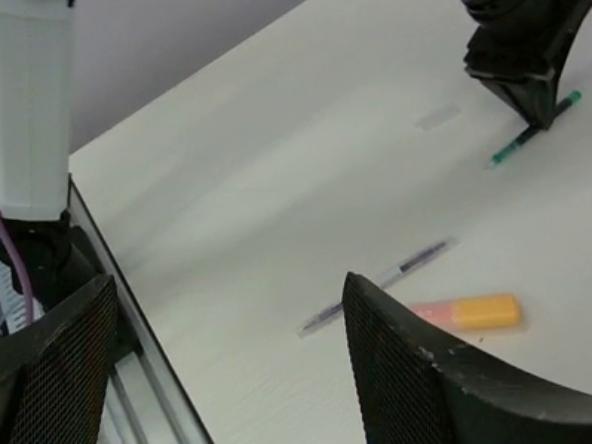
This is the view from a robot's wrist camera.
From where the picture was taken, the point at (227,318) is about 51.5 cm away.
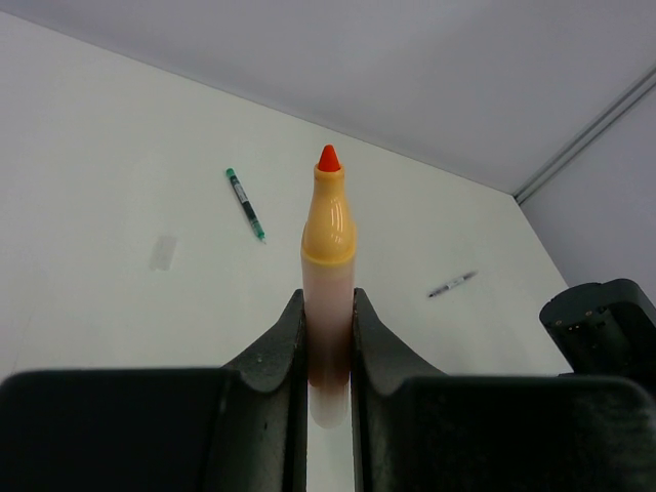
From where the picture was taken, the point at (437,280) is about 60.2 cm away.
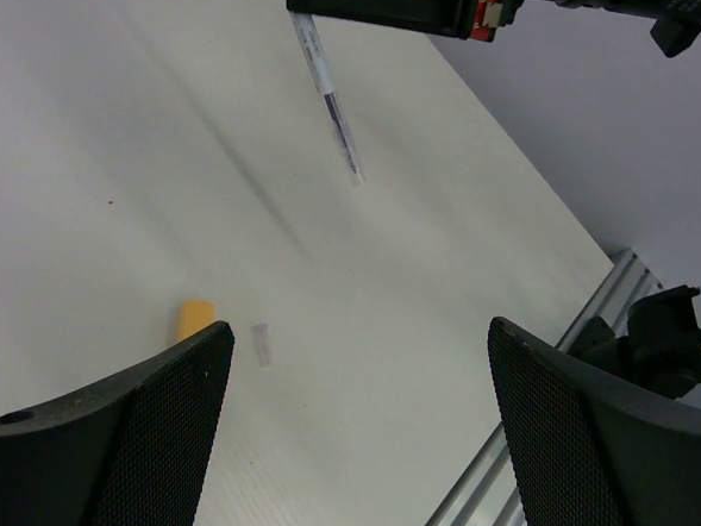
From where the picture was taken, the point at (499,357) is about 13.6 cm away.
